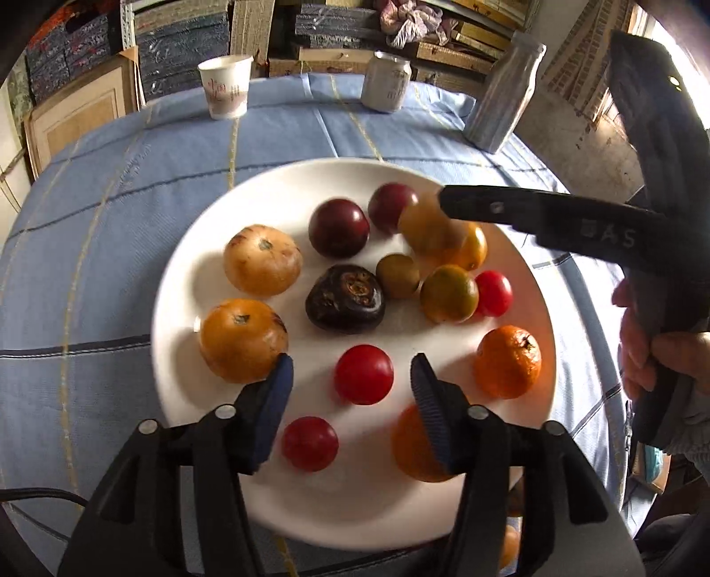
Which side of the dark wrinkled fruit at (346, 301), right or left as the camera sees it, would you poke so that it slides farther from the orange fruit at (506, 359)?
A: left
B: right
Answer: B: right
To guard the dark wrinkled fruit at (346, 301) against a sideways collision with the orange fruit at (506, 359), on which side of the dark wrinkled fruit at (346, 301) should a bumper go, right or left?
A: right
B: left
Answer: A: right
